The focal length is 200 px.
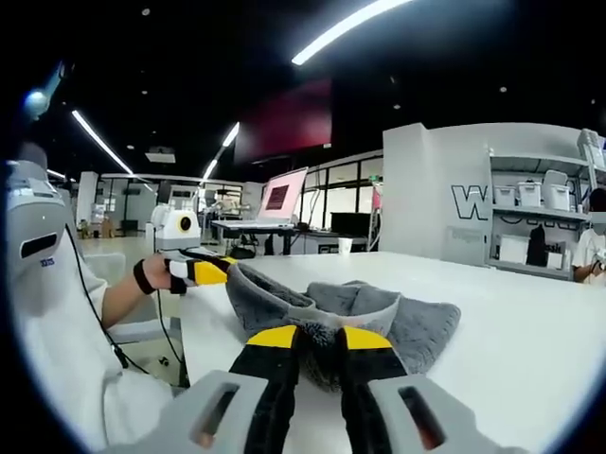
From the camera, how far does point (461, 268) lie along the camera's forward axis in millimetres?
762

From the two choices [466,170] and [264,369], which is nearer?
[264,369]

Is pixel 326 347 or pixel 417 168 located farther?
pixel 417 168

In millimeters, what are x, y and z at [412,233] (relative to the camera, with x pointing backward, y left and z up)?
(-2529, -1338, 50)

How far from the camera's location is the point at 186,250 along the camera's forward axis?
275mm

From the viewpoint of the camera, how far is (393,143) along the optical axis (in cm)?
270.4

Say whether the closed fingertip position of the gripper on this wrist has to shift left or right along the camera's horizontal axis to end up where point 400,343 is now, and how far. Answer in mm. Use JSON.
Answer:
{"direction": "right", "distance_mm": 88}

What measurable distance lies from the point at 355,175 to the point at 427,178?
2.026 m

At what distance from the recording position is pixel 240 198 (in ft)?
20.360

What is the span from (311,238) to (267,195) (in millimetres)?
1553

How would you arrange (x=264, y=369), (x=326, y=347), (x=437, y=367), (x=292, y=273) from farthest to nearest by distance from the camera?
(x=292, y=273) → (x=437, y=367) → (x=326, y=347) → (x=264, y=369)

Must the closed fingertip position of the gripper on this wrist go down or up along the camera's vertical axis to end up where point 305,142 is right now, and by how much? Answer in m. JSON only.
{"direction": "up", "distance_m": 0.419}

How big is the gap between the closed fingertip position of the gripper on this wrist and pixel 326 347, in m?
0.025

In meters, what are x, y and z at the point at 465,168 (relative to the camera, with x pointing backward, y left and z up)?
(-2.054, -2.060, 0.934)

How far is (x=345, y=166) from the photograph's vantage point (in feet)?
14.483

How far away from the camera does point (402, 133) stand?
2.554m

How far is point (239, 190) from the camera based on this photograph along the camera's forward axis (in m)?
6.330

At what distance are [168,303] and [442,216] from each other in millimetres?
3480

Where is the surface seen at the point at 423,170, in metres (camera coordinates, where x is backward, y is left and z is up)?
(-2.369, -1.502, 0.915)

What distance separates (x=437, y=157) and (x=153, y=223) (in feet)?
10.400

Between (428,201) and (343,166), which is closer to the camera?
(428,201)

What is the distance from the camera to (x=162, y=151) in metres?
3.709

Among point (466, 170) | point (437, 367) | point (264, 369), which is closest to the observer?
point (264, 369)

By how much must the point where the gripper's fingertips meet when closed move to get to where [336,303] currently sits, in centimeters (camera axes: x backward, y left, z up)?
(-15.6, -2.0, -4.3)

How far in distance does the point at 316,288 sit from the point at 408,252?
8.545ft

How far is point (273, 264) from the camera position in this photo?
0.651m

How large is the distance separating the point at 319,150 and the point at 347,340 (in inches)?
27.83
